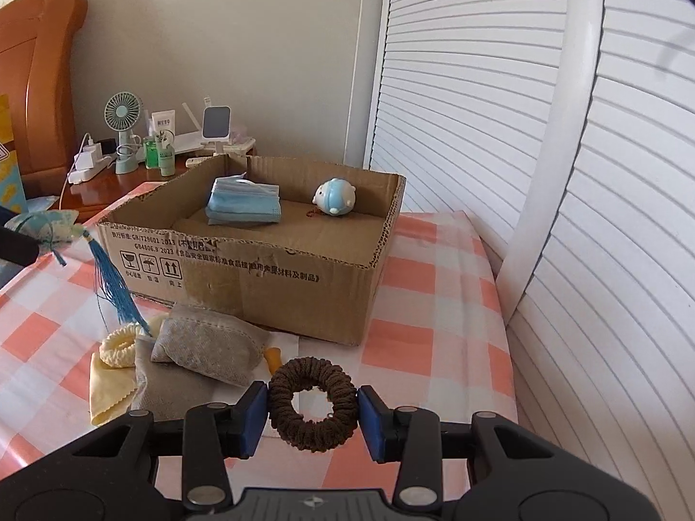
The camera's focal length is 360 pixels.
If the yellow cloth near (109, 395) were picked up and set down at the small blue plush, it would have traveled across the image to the right.
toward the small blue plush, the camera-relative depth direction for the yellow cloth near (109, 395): farther
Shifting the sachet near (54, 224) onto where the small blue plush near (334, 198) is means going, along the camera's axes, 18.1 centimeters right, 8.2 centimeters up and 24.5 centimeters forward.
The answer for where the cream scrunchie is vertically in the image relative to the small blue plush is down.
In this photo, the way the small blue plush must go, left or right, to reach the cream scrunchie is left.
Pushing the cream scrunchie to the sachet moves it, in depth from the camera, closer
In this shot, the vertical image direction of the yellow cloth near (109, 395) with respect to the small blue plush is down.
